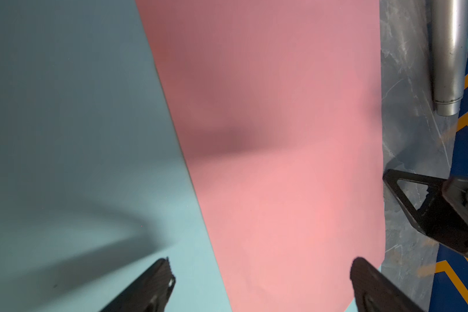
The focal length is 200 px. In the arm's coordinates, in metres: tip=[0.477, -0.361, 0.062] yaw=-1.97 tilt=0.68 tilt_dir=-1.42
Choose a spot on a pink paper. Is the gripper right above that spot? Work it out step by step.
Pink paper: pixel (267, 58)
Spot straight below the gripper: (227, 233)
Error right in the picture: about 0.029 m
Error up in the picture: about 0.106 m
Picture right, in the arm's axes = (cos(yaw), sin(yaw)) = (cos(-1.97), sin(-1.97)) = (-0.389, -0.921)
Picture up, in the arm's axes = (-sin(yaw), cos(yaw)) = (0.921, -0.389)
Move = error right * picture right + error up * picture up = 0.029 * (-0.389, -0.921) + 0.106 * (0.921, -0.389) = (0.086, -0.068) m
Goal = tip + move = (0.477, -0.361) + (0.086, -0.068) = (0.563, -0.429) m
Distance to move = sqrt(0.086^2 + (-0.068)^2) = 0.110 m
Lined up (within 0.02 m)? 0.110 >= 0.02, so no
